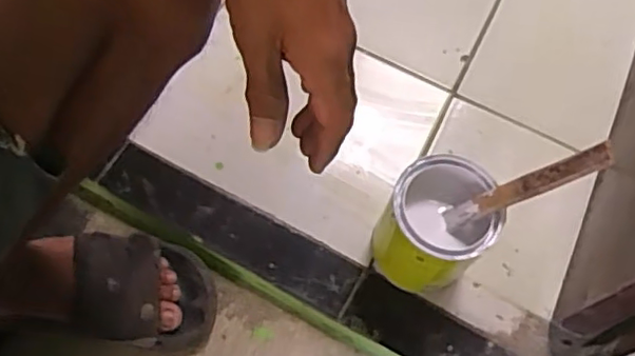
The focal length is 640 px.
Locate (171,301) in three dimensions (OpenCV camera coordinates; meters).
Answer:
(-0.149, 0.127, 0.654)

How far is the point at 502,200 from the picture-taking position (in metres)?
0.587

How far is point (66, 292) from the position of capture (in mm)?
608

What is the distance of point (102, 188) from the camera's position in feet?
2.323

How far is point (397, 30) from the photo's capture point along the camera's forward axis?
824 millimetres

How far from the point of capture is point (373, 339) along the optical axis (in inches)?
25.88

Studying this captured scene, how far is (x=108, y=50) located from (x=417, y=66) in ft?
1.607

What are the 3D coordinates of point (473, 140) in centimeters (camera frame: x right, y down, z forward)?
(18.6, -4.5, 76.6)

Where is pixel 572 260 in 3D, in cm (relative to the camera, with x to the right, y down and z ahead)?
(27.8, 9.0, 70.0)

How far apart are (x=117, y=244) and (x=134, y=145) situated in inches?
5.00

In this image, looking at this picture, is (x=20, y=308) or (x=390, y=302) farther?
(x=390, y=302)

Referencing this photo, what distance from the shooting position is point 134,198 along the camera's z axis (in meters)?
0.706

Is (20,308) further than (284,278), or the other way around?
(284,278)

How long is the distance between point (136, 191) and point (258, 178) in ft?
0.444

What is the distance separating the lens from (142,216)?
70.2 cm

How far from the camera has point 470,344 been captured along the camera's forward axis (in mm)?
662

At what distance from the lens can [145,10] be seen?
36.6 centimetres

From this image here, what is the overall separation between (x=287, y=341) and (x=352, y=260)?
0.360ft

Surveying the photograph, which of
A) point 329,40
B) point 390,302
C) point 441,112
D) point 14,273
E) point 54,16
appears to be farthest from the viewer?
point 441,112

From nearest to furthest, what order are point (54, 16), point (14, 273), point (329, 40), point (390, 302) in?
point (329, 40)
point (54, 16)
point (14, 273)
point (390, 302)

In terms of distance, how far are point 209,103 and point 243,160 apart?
0.279ft
